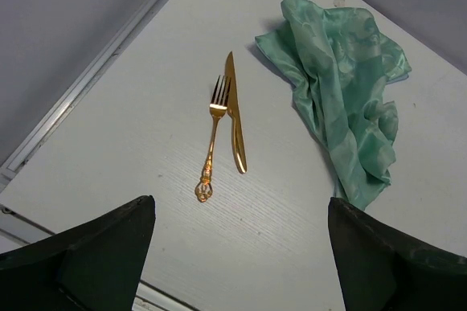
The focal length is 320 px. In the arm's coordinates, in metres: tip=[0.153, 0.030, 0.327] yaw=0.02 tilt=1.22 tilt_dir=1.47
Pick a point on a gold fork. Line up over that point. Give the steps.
Gold fork: at (220, 95)
Where the gripper would land: (173, 248)
Offset right in the picture ≈ 0.054 m
Offset up in the picture ≈ 0.246 m
Picture right, in the arm's axes = (cos(yaw), sin(yaw)) = (cos(0.02), sin(0.02)) = (1.000, 0.020)
Picture up, in the arm's axes = (-sin(yaw), cos(yaw)) = (-0.020, 1.000)
Move = offset right × picture right + offset up × picture up = 0.054 × (1.000, 0.020) + 0.246 × (-0.020, 1.000) = (0.049, 0.247) m
New position = tip + move = (0.153, 0.030) + (0.049, 0.247) = (0.202, 0.277) m
Length of the move = √(0.049² + 0.247²) = 0.252 m
Lined up already (within 0.02 m)? 0.252 ≥ 0.02, so no
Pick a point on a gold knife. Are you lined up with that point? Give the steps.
Gold knife: at (238, 145)
Where the gripper would land: (173, 248)
Offset right in the picture ≈ 0.087 m
Offset up in the picture ≈ 0.161 m
Picture right, in the arm's axes = (cos(yaw), sin(yaw)) = (cos(0.02), sin(0.02)) = (1.000, 0.020)
Picture up, in the arm's axes = (-sin(yaw), cos(yaw)) = (-0.020, 1.000)
Move = offset right × picture right + offset up × picture up = 0.087 × (1.000, 0.020) + 0.161 × (-0.020, 1.000) = (0.084, 0.163) m
New position = tip + move = (0.153, 0.030) + (0.084, 0.163) = (0.237, 0.193) m
Length of the move = √(0.084² + 0.163²) = 0.183 m
Lined up (within 0.02 m)? 0.183 ≥ 0.02, so no
